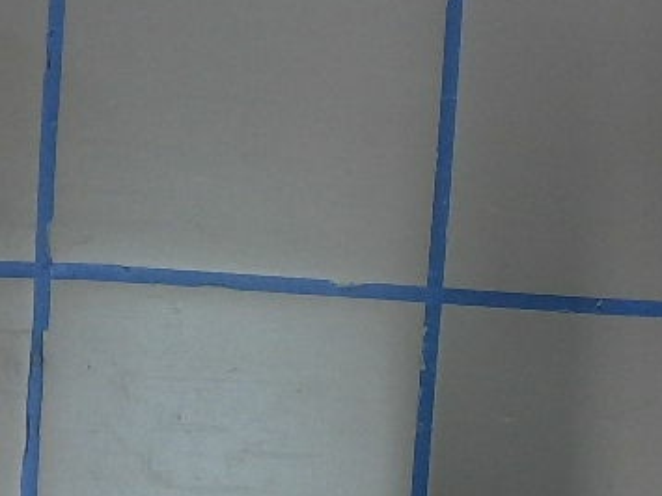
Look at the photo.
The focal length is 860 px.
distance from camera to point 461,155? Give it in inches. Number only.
20.9

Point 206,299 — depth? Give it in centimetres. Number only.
53.6

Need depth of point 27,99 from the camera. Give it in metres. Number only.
0.542

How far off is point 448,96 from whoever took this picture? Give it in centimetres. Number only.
53.2

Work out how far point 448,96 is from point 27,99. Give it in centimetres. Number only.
25.9

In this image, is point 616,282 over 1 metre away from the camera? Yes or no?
no

